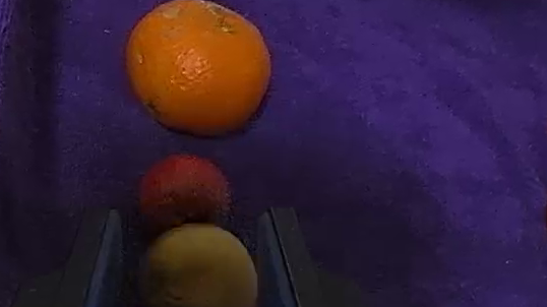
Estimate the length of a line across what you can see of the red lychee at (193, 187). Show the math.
Real size ~ 2.2 cm
Opposite edges: (138, 198), (227, 182)
Apparent size = sqrt((227 - 138)**2 + (198 - 182)**2) = 90 px
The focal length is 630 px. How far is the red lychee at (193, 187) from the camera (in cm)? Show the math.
Distance from the camera = focal length * real size / apparent size = 630 * 2.2 / 90 = 15.4 cm
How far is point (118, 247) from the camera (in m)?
0.11
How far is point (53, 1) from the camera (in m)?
0.20
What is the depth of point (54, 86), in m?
0.18
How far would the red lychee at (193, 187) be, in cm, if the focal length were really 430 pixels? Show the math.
Distance from the camera = focal length * real size / apparent size = 430 * 2.2 / 90 = 10.5 cm
